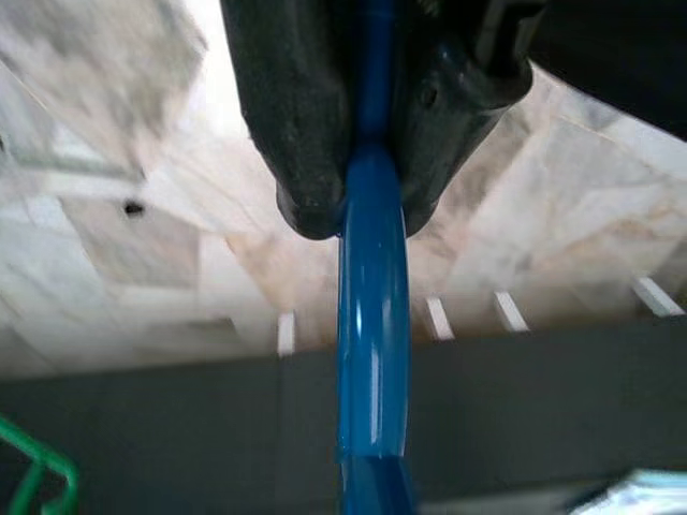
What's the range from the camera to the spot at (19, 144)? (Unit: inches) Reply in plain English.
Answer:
The depth of the spot at (19, 144) is 32.4 inches.
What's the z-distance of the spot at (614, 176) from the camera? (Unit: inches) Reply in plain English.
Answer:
The spot at (614, 176) is at a depth of 38.4 inches.
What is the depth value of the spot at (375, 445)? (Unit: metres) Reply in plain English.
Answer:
Looking through the camera, the spot at (375, 445) is about 0.065 metres away.
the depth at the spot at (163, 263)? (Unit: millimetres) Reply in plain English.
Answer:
Seen from the camera, the spot at (163, 263) lies at a depth of 1024 millimetres.
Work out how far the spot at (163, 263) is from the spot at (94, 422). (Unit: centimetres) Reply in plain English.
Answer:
The direct distance between the spot at (163, 263) and the spot at (94, 422) works out to 36.5 centimetres.
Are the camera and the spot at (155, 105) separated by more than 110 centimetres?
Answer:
No
